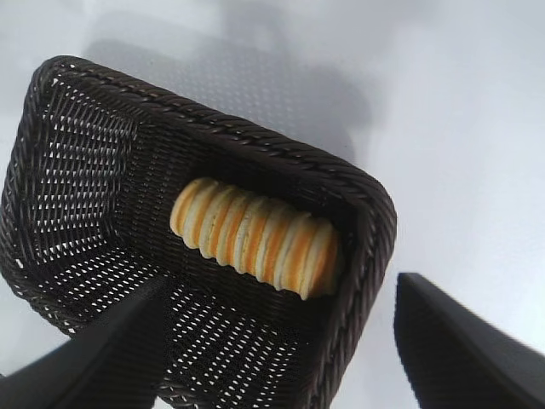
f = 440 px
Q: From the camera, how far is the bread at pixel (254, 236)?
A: Maybe 0.299m.
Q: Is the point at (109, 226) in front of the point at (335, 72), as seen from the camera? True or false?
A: false
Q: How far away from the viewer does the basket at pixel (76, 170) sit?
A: Estimated at 0.352m.
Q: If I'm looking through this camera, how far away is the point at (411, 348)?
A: 0.109m, roughly.
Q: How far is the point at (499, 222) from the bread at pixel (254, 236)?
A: Estimated: 0.164m.
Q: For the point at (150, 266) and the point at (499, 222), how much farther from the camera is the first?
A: Roughly 0.082m.
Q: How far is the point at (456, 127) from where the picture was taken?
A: It's roughly 0.304m from the lens.
